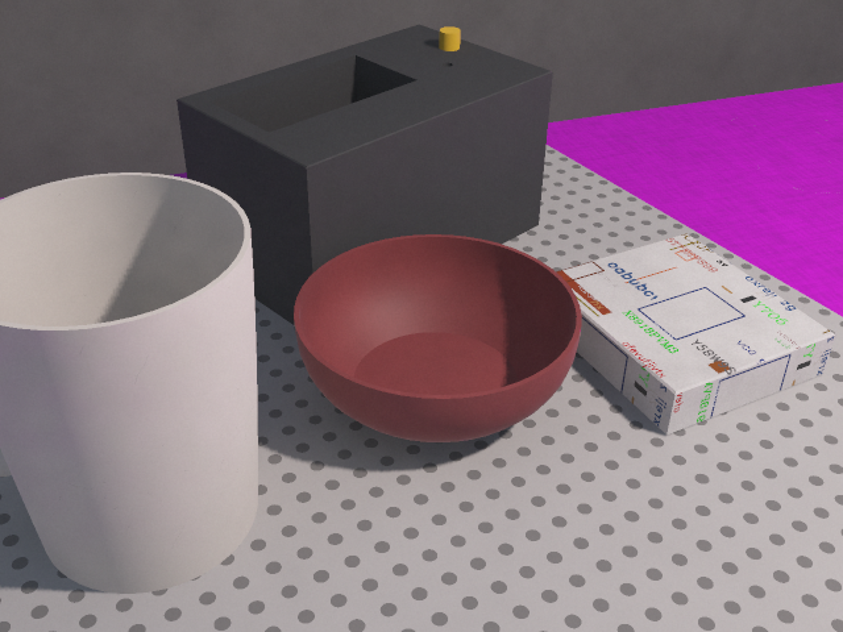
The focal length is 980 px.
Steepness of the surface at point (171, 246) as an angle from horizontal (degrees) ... 87
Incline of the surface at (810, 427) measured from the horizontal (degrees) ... 0
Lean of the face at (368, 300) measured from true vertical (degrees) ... 34
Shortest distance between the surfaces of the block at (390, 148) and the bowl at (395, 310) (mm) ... 4
